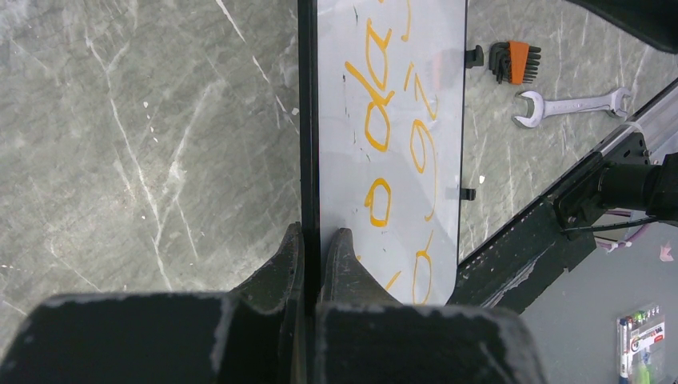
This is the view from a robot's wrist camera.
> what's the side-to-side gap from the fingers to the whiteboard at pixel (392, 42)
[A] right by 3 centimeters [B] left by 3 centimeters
[A] right by 3 centimeters
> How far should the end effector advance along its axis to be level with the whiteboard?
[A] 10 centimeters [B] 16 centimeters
[A] 10 centimeters
